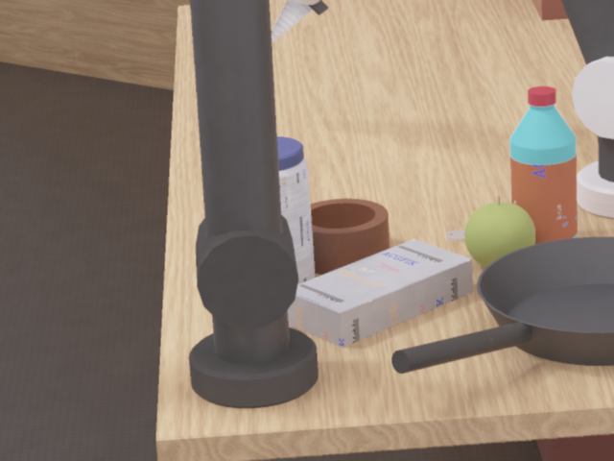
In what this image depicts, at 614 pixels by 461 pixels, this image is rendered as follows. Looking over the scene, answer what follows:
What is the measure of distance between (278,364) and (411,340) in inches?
6.85

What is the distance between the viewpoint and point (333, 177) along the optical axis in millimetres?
2585

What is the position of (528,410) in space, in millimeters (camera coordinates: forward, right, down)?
(1979, 201, 163)

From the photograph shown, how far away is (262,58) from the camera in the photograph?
6.334 feet

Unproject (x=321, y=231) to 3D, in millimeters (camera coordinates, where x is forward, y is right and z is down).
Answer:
(2291, 16, 2)

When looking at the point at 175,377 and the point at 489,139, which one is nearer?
the point at 175,377

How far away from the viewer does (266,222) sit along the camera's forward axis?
78.03 inches

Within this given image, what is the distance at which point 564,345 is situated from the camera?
204.4 cm

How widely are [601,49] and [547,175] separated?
17.6 centimetres

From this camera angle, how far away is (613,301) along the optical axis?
86.09 inches

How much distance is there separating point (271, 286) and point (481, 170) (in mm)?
651

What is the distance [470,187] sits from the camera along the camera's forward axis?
2.524 m

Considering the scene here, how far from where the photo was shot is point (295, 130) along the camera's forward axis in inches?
108.48

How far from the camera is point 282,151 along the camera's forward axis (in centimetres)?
221.8

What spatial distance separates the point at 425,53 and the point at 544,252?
84.8 centimetres

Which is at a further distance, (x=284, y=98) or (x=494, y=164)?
(x=284, y=98)

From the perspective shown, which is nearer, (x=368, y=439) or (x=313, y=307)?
(x=368, y=439)
